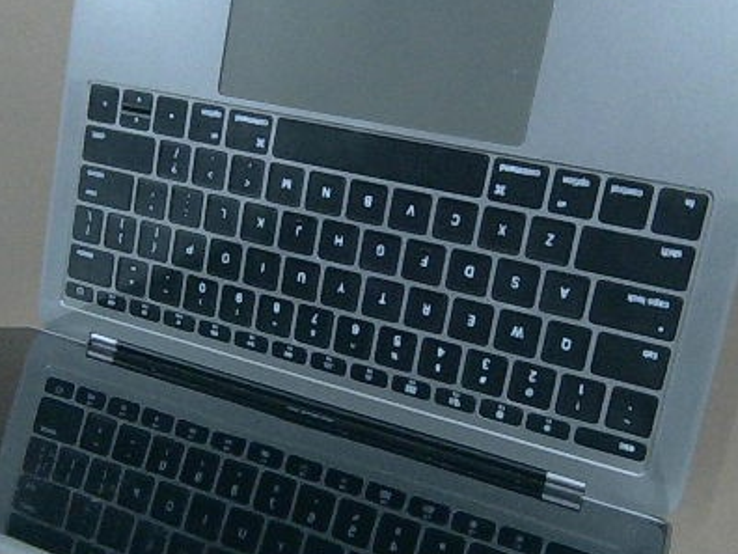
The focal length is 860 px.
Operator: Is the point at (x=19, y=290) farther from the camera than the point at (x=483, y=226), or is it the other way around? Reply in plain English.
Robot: Checking the point at (x=19, y=290) against the point at (x=483, y=226), the farther from the camera turns out to be the point at (x=19, y=290).
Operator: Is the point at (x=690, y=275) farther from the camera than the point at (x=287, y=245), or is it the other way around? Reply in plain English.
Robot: Checking the point at (x=690, y=275) against the point at (x=287, y=245), the farther from the camera turns out to be the point at (x=287, y=245).
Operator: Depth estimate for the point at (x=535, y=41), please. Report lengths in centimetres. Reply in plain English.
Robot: The point at (x=535, y=41) lies at roughly 32.2 cm from the camera.
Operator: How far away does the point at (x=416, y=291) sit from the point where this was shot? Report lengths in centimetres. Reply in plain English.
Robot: From where the picture was taken, the point at (x=416, y=291) is about 34.5 cm away.
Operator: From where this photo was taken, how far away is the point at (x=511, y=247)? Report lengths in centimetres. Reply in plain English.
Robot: The point at (x=511, y=247) is at a depth of 33.0 cm.
